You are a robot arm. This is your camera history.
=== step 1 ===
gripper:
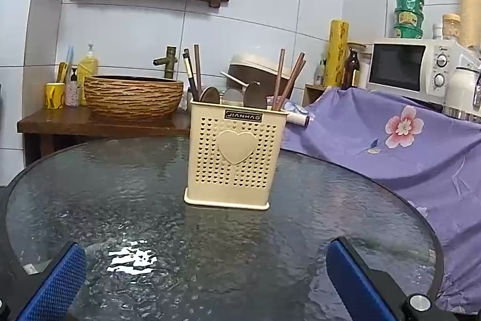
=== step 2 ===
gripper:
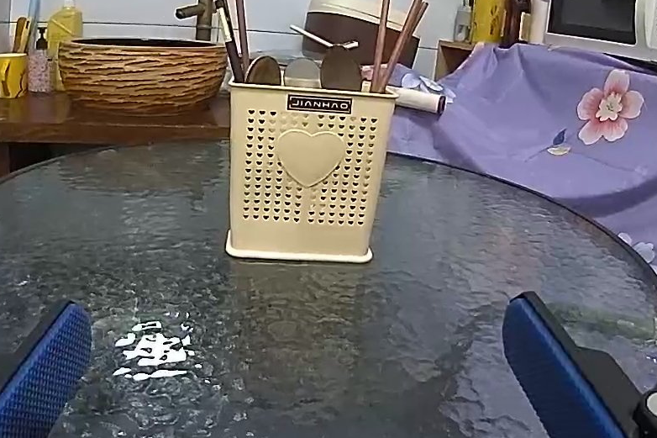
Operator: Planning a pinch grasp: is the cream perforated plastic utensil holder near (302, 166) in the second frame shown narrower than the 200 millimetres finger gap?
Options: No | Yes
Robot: Yes
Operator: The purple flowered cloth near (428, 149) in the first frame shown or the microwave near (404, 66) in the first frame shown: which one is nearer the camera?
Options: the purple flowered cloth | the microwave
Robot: the purple flowered cloth
